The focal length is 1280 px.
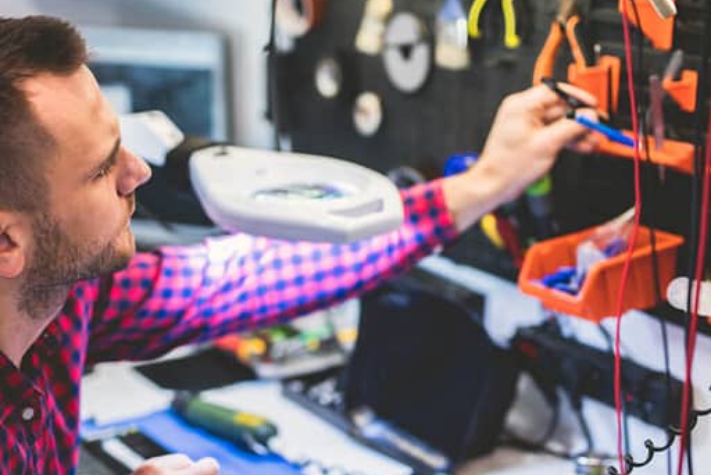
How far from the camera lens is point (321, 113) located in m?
2.29

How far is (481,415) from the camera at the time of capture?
5.87 feet

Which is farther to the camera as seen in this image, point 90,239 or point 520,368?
point 520,368

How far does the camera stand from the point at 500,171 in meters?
1.68

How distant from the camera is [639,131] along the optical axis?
1629 millimetres

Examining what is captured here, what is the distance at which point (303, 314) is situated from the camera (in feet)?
5.75

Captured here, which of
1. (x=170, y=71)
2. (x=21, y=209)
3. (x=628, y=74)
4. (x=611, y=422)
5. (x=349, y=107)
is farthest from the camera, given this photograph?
(x=170, y=71)

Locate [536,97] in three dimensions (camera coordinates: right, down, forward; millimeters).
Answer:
(235, -181, 1664)

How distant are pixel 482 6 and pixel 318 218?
59 centimetres

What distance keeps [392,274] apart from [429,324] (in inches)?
7.5

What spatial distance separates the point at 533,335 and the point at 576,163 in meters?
0.27

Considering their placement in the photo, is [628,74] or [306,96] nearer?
[628,74]

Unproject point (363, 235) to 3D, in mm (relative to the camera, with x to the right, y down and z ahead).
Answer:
(8, -2, 1412)

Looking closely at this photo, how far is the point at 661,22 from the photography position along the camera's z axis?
158 cm

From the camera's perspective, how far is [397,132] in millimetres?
2118

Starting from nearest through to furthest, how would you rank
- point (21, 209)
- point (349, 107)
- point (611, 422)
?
point (21, 209) < point (611, 422) < point (349, 107)

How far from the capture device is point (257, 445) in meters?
1.83

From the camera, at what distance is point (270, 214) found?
144 cm

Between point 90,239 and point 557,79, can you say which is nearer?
point 90,239

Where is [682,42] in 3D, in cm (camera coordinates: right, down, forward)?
(40, -24, 160)

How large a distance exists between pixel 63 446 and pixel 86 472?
263mm

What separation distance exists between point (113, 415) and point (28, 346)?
0.58 m

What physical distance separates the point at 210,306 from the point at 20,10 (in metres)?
1.45
